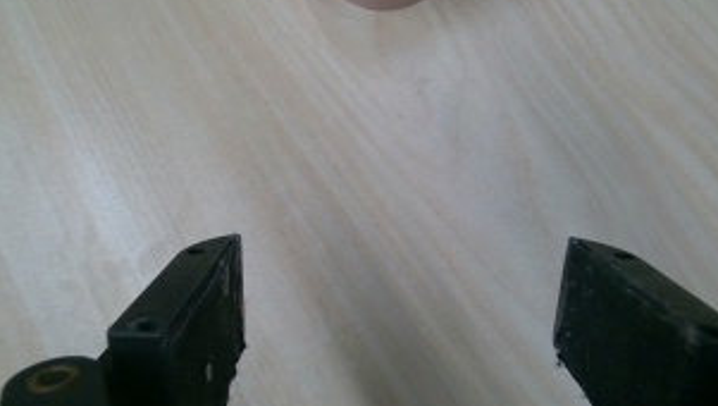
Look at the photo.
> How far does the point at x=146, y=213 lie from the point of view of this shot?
155 millimetres.
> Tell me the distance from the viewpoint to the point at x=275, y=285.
149 millimetres.
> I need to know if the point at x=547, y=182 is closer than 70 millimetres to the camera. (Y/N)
N.
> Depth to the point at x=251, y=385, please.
143 millimetres.
